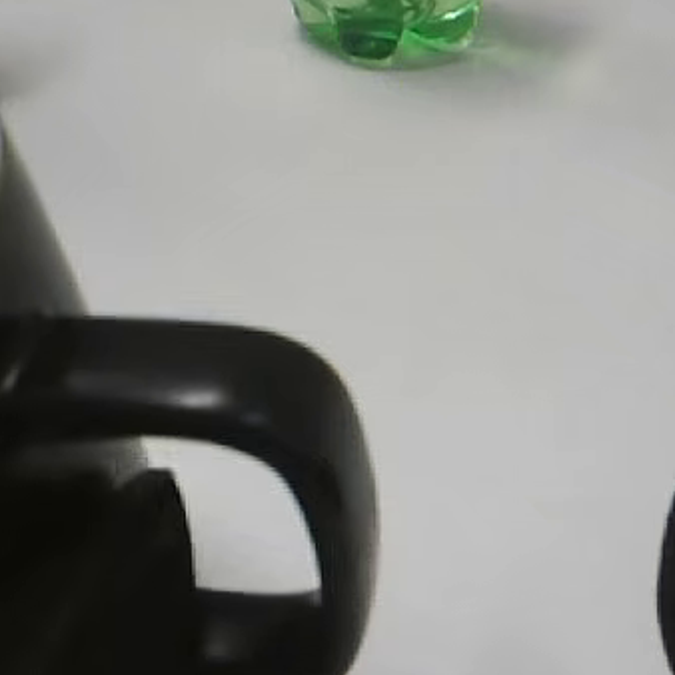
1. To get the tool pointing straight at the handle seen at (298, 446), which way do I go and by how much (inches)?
0.5 left and 1.0 up
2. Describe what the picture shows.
A dark mug-like object with a looped handle is close to the camera on the left, with the base of a clear green object at the top and a dark edge at the right, all against a pale surface.
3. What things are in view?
A dark looped handle on a mug-like object, a clear green object, dark shapes at the edges, and a pale surface.
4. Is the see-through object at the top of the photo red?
No, it's green.
